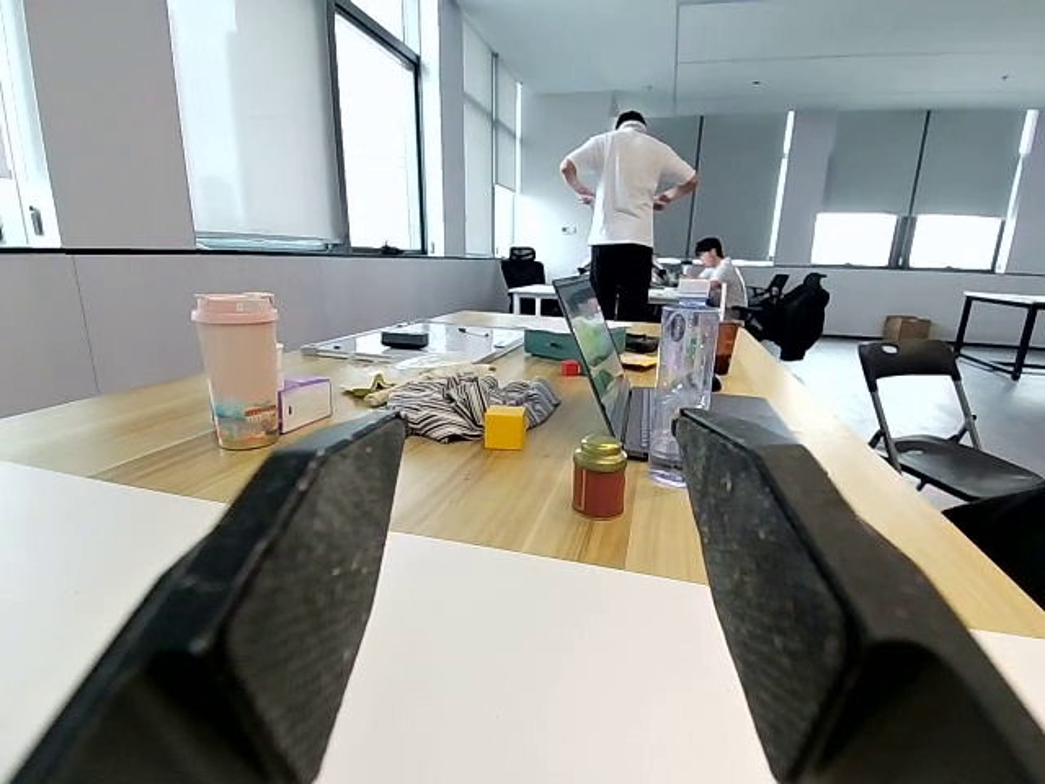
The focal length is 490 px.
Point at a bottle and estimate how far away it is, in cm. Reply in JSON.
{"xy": [688, 325], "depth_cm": 52.3}
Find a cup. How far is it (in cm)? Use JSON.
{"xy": [234, 322], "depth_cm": 58.0}
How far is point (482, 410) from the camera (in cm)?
68.5
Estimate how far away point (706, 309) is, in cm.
52.5
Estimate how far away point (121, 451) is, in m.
0.585
